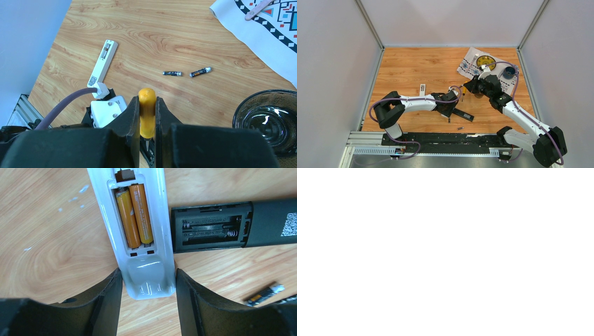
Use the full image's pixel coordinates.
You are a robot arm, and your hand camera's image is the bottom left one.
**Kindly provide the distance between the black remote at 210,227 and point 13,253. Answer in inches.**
7 inches

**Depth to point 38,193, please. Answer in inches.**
5 inches

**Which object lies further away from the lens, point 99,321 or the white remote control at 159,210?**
the white remote control at 159,210

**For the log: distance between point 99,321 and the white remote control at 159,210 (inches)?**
3 inches

